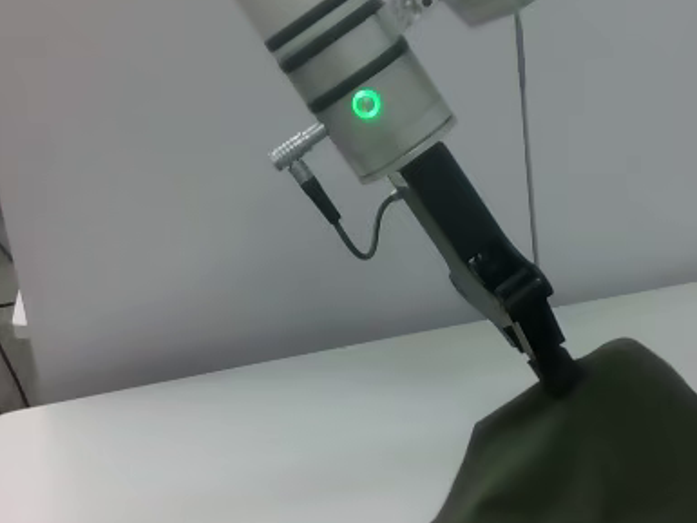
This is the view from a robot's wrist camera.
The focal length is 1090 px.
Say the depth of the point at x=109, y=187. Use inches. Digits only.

32.6

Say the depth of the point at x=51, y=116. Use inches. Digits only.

31.7

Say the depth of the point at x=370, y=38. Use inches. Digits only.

20.7

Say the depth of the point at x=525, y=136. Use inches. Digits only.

34.1

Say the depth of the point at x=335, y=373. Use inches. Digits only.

31.9

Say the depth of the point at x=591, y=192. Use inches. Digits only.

35.0

